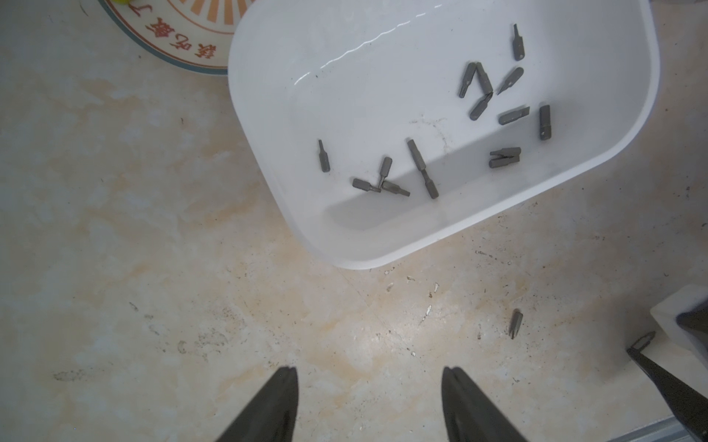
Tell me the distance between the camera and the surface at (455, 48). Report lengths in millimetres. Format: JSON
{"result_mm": 199}
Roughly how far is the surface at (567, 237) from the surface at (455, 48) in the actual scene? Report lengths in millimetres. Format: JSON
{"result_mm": 180}
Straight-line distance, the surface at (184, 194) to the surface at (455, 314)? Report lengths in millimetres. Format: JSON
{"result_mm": 262}
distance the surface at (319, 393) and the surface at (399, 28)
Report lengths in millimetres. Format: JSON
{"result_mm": 307}
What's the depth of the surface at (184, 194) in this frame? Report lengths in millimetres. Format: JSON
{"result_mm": 215}
